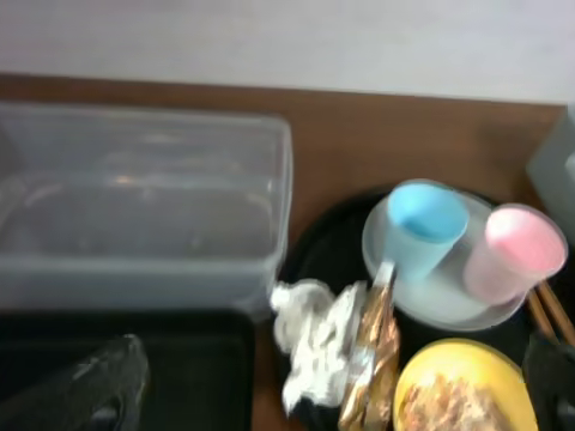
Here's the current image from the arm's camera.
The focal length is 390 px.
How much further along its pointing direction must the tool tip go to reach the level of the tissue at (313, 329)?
The tissue at (313, 329) is 0.182 meters ahead.
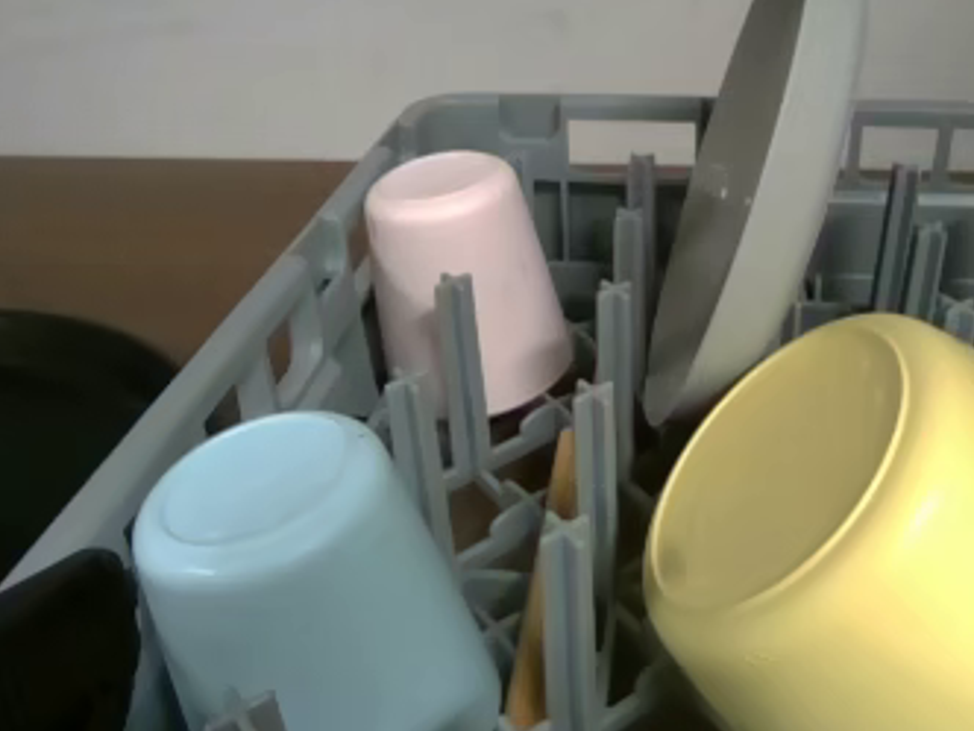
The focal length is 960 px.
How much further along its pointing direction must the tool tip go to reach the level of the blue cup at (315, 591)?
The blue cup at (315, 591) is 0.073 meters ahead.
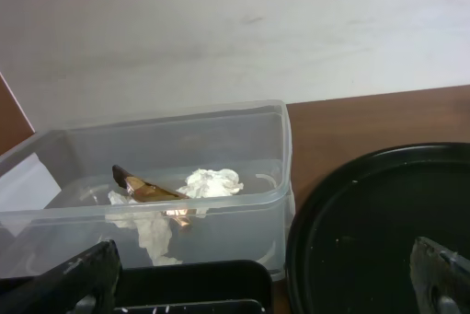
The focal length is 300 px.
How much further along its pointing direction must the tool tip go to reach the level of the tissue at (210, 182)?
The tissue at (210, 182) is 0.236 meters ahead.
